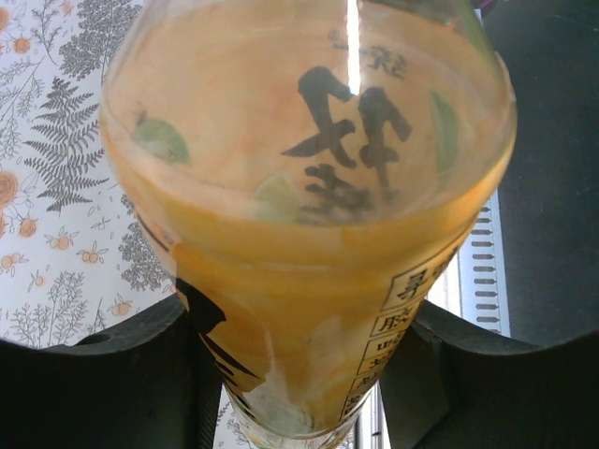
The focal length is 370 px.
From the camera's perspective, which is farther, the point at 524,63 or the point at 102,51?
the point at 102,51

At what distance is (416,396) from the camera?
0.285 ft

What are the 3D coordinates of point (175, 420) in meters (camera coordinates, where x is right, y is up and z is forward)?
(-0.027, -0.044, 0.083)

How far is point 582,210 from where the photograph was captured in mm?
331

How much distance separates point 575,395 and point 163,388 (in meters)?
0.070

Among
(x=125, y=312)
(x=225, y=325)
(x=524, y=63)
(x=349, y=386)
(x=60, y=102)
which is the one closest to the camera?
(x=225, y=325)

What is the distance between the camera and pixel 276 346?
8.0cm

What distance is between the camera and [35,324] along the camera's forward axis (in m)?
0.349

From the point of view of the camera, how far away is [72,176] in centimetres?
38.0

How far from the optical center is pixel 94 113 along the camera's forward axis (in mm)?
394

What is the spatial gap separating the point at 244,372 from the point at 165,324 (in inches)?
0.96

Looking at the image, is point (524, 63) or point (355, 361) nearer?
point (355, 361)

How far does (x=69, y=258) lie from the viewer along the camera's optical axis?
0.361 meters

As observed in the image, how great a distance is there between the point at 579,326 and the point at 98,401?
1.242 ft

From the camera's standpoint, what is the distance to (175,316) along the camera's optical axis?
87 mm

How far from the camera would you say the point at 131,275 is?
0.352 m

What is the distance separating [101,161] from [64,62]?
13.7 centimetres

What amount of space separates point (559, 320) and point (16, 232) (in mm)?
522

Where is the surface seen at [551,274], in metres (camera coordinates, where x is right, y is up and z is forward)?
(0.226, -0.044, 0.321)

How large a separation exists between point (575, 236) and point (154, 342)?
37.8cm

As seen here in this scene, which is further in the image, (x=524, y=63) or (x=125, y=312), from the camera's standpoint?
(x=524, y=63)

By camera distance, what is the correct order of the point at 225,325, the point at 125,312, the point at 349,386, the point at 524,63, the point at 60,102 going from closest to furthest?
the point at 225,325 < the point at 349,386 < the point at 125,312 < the point at 524,63 < the point at 60,102

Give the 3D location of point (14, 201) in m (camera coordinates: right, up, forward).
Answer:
(-0.294, 0.025, 0.379)
